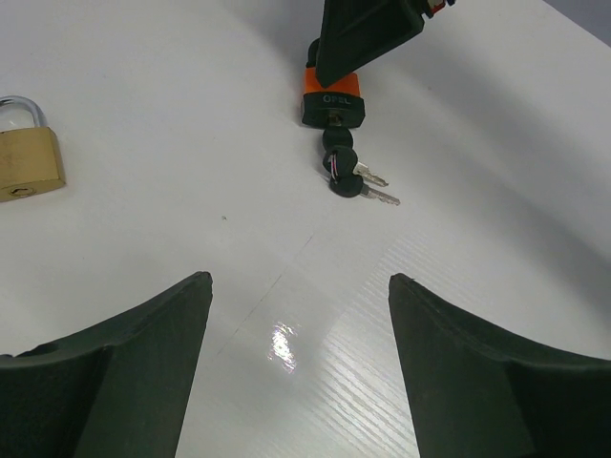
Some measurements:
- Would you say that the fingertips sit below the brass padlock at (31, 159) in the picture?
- Yes
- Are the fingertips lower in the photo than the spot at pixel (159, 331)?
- No
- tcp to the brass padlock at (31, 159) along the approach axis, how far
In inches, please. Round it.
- Approx. 4 inches
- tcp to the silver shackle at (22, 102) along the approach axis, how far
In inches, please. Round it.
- Approx. 6 inches
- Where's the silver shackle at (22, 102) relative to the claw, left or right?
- Left
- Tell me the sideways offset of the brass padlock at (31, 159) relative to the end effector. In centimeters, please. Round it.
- 17 centimeters left
